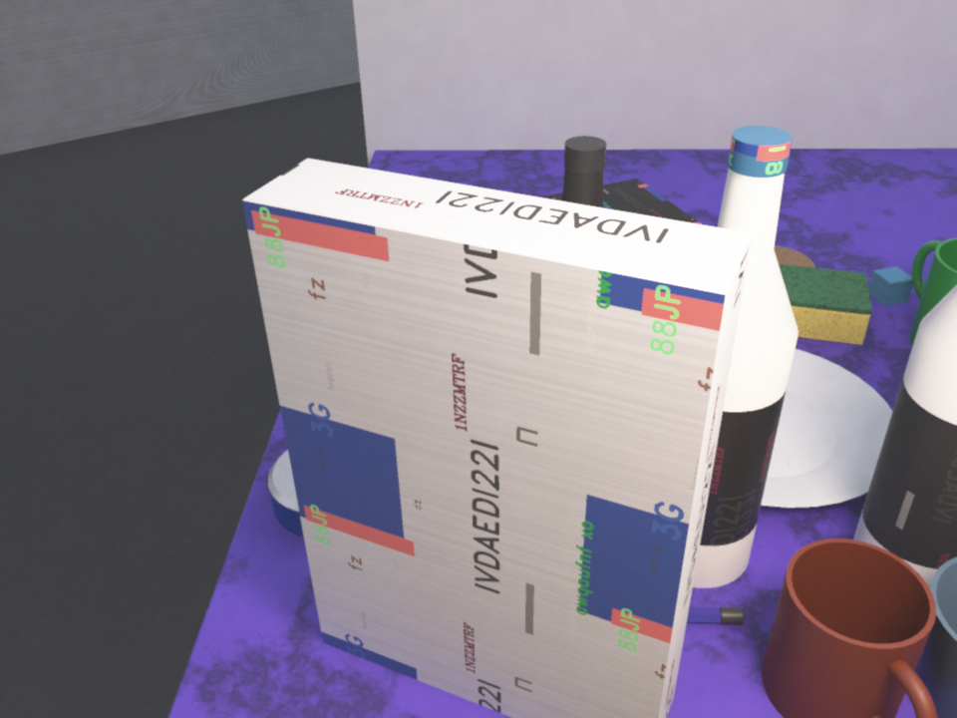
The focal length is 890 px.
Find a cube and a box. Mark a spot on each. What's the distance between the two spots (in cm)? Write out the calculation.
Cube: at (890, 286), depth ≈ 87.9 cm
Box: at (497, 428), depth ≈ 40.3 cm
Difference in the image plane ≈ 41.0 cm
Depth difference = 87.9 − 40.3 = 47.6 cm
Total distance = √(difference in the image plane² + depth difference²) = √(41.0² + 47.6²) = 62.8 cm
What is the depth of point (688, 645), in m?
0.562
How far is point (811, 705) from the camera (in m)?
0.497
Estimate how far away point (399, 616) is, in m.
0.517
